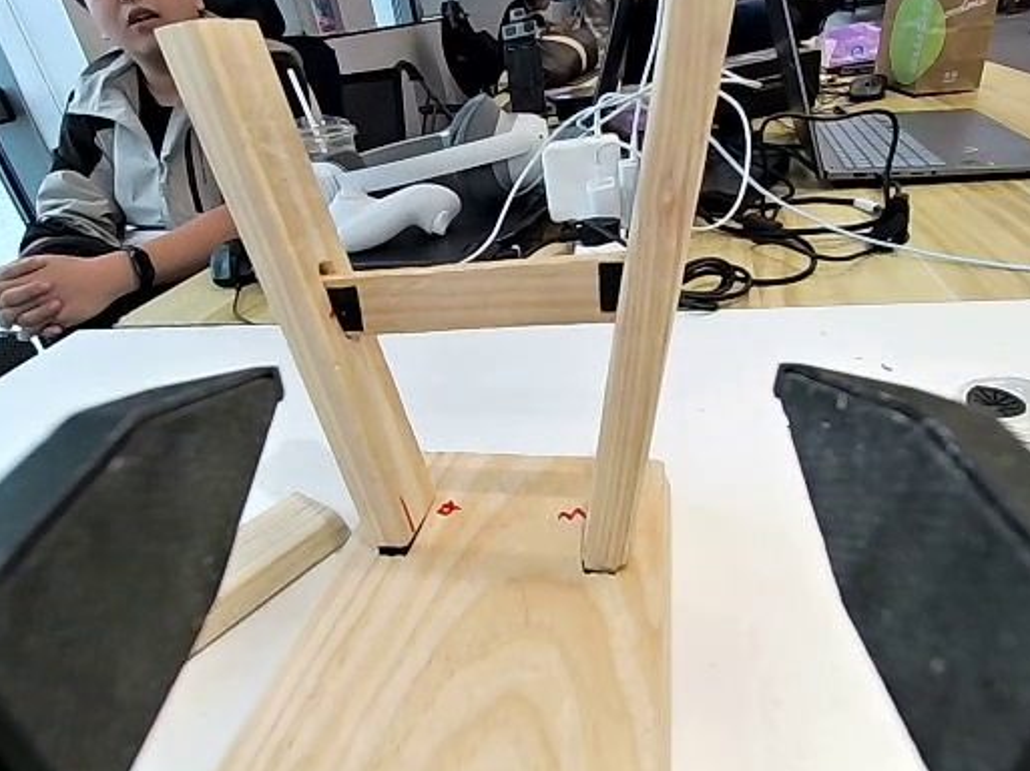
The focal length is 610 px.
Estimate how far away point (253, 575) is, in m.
0.269
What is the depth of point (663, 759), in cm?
17.7
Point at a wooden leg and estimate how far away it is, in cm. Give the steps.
Pixel: (217, 57)
Edge pixels: (203, 21), (411, 541)
Apparent size = √((411 - 203)² + (541 - 21)²) = 560 px
Real size ≈ 20.8 cm
Depth = focal length · real size / apparent size = 610 · 20.8 / 560 = 22.7 cm
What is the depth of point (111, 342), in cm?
56.9
